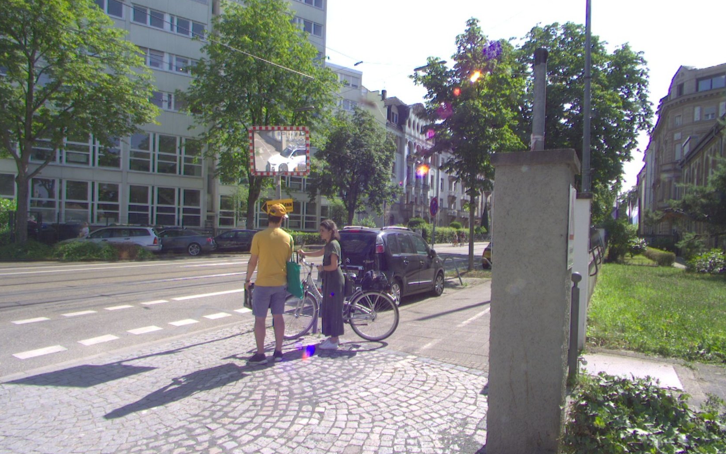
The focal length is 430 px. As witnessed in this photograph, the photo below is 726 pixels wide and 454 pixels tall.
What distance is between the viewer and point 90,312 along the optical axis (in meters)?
7.51

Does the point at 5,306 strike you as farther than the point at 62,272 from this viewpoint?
No

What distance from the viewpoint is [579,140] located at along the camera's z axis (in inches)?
1034

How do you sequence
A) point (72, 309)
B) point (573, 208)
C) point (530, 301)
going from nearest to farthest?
1. point (573, 208)
2. point (72, 309)
3. point (530, 301)

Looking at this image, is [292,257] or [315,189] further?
[315,189]

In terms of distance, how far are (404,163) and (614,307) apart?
5526 centimetres

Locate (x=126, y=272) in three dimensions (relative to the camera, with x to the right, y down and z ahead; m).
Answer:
(-7.46, 1.37, 13.60)

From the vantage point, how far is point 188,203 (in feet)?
121

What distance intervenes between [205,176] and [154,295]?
25.7 meters

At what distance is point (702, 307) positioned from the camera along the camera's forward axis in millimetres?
7121

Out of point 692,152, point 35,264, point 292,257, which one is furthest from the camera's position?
point 692,152

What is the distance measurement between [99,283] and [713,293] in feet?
49.5

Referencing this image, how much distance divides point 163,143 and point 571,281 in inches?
1511

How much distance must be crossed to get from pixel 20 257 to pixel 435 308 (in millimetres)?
17362

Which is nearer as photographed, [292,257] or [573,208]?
[573,208]

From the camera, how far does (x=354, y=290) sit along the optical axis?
580 centimetres

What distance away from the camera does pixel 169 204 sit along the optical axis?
32.1 meters

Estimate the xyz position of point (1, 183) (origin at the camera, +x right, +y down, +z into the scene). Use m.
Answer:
(-24.72, -2.83, 29.58)

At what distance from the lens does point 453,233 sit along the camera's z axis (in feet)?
211

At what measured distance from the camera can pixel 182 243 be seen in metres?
22.9

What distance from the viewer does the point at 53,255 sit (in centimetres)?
1741

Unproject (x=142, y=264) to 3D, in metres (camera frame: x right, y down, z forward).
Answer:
(-8.38, 1.40, 16.34)

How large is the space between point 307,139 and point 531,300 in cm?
659
